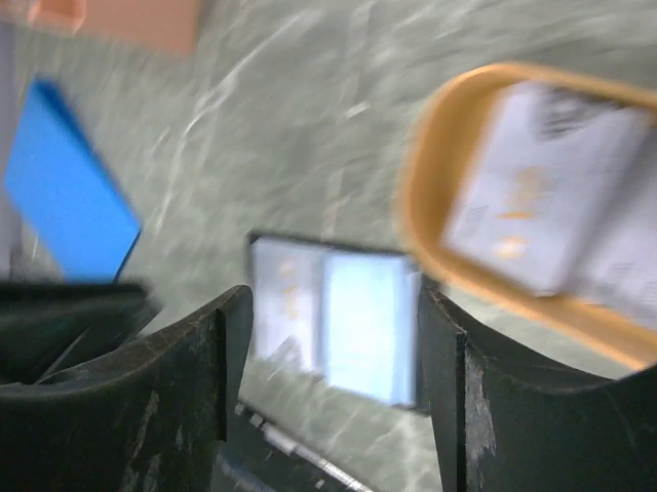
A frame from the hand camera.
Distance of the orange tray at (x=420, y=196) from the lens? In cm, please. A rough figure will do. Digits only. 23
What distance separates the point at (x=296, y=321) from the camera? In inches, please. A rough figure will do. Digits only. 13
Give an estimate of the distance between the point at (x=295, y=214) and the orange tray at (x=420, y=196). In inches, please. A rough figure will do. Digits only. 5
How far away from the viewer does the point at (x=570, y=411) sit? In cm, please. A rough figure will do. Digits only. 5
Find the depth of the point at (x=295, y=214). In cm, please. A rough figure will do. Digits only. 33
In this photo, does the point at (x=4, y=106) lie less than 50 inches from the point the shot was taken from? yes
